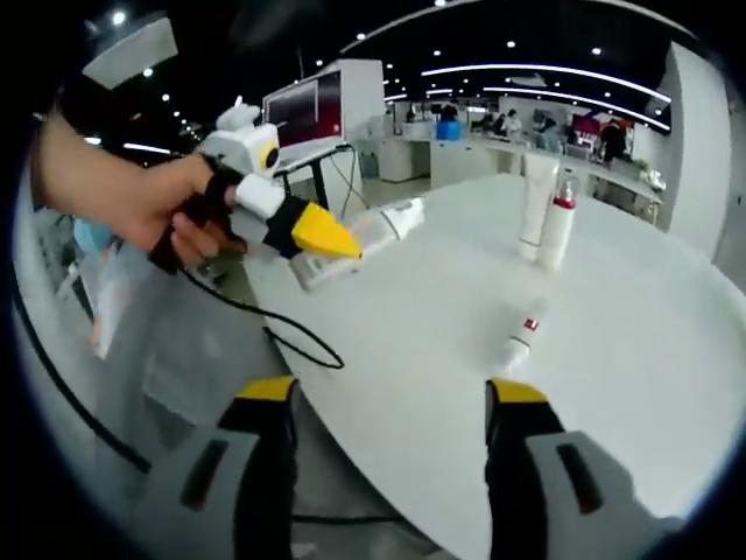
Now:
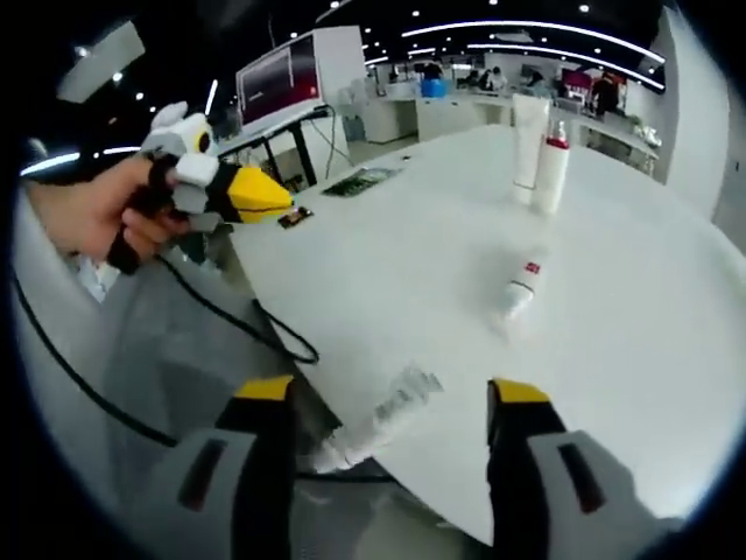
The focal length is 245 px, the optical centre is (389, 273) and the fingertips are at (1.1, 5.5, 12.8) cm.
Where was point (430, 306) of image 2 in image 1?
[435, 355]
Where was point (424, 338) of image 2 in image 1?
[427, 385]
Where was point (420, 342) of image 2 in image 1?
[422, 388]
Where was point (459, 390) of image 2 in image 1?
[455, 432]
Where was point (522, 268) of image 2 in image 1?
[522, 324]
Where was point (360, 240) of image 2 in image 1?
[374, 287]
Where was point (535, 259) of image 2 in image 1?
[535, 315]
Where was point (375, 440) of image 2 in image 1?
[374, 461]
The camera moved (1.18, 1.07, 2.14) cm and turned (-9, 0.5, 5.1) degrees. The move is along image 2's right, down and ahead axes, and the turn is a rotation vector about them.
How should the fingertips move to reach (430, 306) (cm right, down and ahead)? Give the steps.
Same point in image 1: (435, 355)
Lens distortion: small
Corrected for the turn = (435, 355) rotated by (9, -0.5, -5.1) degrees = (436, 310)
Shift in x = 436 - 430 = 6 px, too small to triangulate
Estimated depth ≈ 24.4 cm
Right of the camera = (x - centre x) · depth / focal length = (430 - 389) · 24.4 / 245 = 4.1 cm
Down from the camera = (y - centre y) · depth / focal length = (306 - 273) · 24.4 / 245 = 3.3 cm
Offset = (right, down, depth) - fingertips = (4.1, 3.3, 24.4) - (1.1, 5.5, 12.8) = (3.0, -2.2, 11.6) cm
Between the fingers? no
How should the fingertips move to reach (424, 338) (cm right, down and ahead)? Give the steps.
Same point in image 1: (427, 385)
Lens distortion: small
Corrected for the turn = (427, 385) rotated by (9, -0.5, -5.1) degrees = (430, 338)
Shift in x = 430 - 424 = 6 px, too small to triangulate
Estimated depth ≈ 21.8 cm
Right of the camera ≈ 3.2 cm
Down from the camera ≈ 6.0 cm
Offset = (right, down, depth) - fingertips = (3.2, 6.0, 21.8) - (1.1, 5.5, 12.8) = (2.1, 0.5, 9.0) cm
Between the fingers? no
